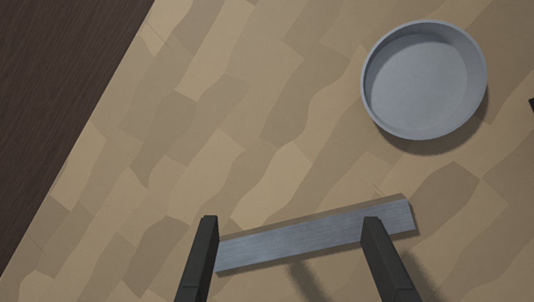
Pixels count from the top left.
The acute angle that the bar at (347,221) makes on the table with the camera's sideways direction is 17°.
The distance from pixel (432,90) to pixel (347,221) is 0.095 m.
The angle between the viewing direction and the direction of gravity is 12°.
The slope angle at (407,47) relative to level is 0°.
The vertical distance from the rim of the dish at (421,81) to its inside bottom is 0.013 m.
